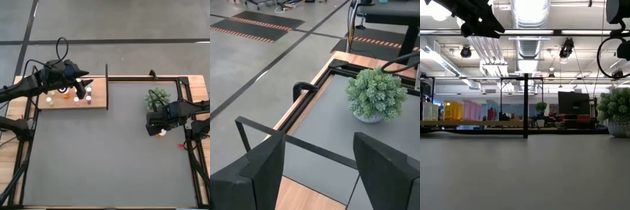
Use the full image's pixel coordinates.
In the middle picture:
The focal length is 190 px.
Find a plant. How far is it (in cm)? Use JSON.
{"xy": [376, 93], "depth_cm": 43.2}
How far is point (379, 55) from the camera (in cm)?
231.5
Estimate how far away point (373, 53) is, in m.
2.353
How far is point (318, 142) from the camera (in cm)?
48.0
